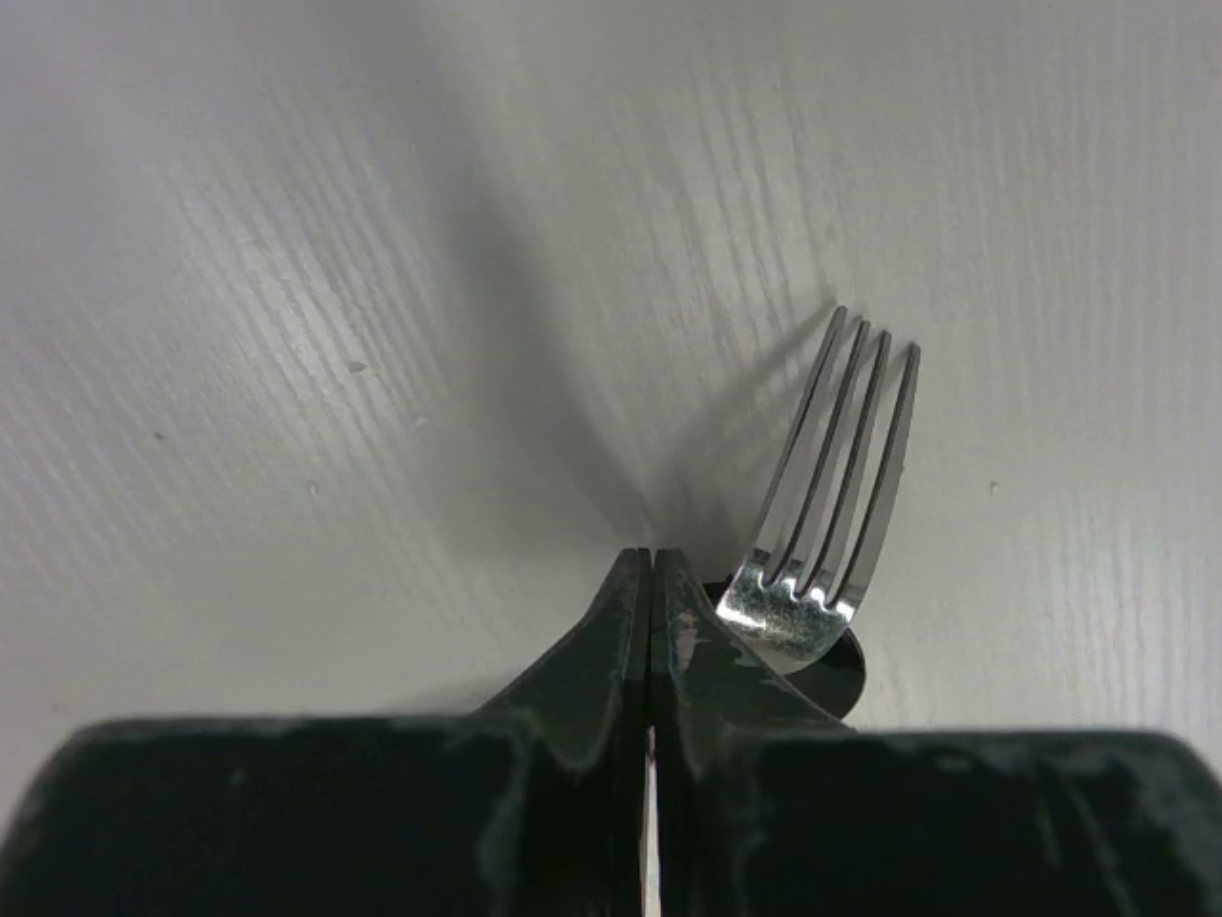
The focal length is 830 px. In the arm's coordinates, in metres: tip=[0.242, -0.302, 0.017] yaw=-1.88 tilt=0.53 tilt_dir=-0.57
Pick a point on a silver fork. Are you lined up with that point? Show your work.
Silver fork: at (781, 619)
Where the gripper would land: (647, 543)
Error right in the picture ≈ 0.020 m
Error up in the picture ≈ -0.004 m
Picture right, in the arm's axes = (cos(yaw), sin(yaw)) = (cos(-1.88), sin(-1.88)) = (-0.304, -0.953)
Picture up, in the arm's axes = (-sin(yaw), cos(yaw)) = (0.953, -0.304)
Move = error right × picture right + error up × picture up = 0.020 × (-0.304, -0.953) + (-0.004) × (0.953, -0.304) = (-0.010, -0.018) m
Target = tip + move = (0.242, -0.302) + (-0.010, -0.018) = (0.232, -0.320) m
Length of the move = √((-0.010)² + (-0.018)²) = 0.021 m
Lined up (within 0.02 m)? 0.021 ≥ 0.02, so no
